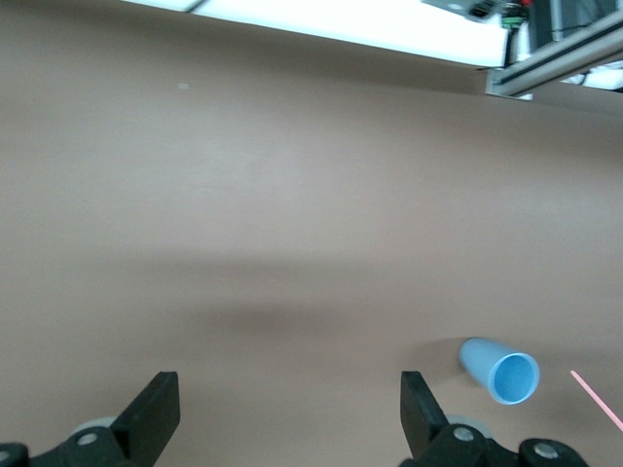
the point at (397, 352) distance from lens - 25.0 inches
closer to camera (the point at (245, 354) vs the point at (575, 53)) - The point at (575, 53)
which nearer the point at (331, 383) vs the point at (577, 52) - The point at (577, 52)
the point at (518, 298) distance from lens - 26.1 inches
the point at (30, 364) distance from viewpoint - 21.0 inches
